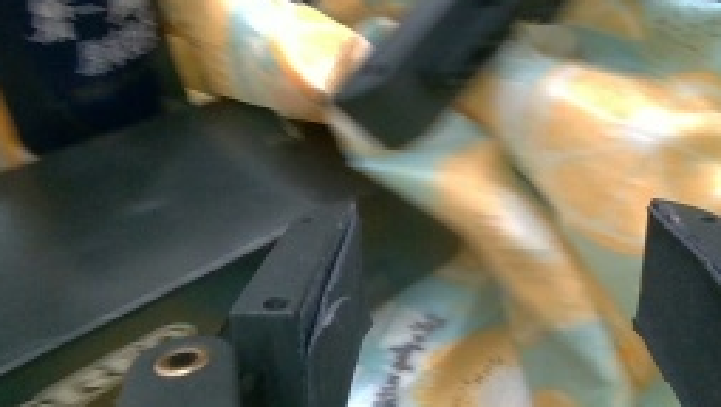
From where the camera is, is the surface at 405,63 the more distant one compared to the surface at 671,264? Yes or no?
yes
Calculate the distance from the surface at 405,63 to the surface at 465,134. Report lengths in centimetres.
2.6 centimeters
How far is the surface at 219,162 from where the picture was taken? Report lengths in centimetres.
14.5 centimeters
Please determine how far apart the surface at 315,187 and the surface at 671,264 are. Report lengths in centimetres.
6.8 centimeters
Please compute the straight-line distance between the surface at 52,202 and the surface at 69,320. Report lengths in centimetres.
3.5 centimeters
